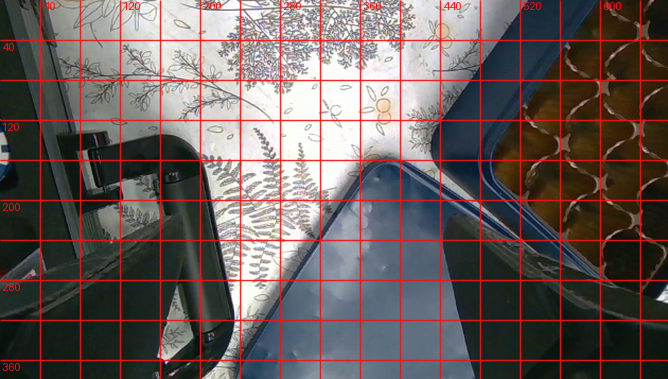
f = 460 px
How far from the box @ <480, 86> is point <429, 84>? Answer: Around 3.2 cm, point to point.
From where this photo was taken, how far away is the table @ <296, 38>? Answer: Estimated at 26.2 cm.
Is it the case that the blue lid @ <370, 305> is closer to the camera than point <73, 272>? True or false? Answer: False.
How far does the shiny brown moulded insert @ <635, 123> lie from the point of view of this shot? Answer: The depth is 29.6 cm.
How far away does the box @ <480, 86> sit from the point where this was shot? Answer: About 28.8 cm from the camera.
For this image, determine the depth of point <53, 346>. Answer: Point <53, 346> sits about 7.5 cm away.
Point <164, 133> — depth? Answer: It's roughly 25.0 cm from the lens.
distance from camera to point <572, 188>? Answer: The camera is 30.7 cm from point <572, 188>.
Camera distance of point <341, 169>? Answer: I'd estimate 28.8 cm.
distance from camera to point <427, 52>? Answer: Maybe 28.9 cm.
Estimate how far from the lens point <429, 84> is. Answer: Estimated at 29.4 cm.
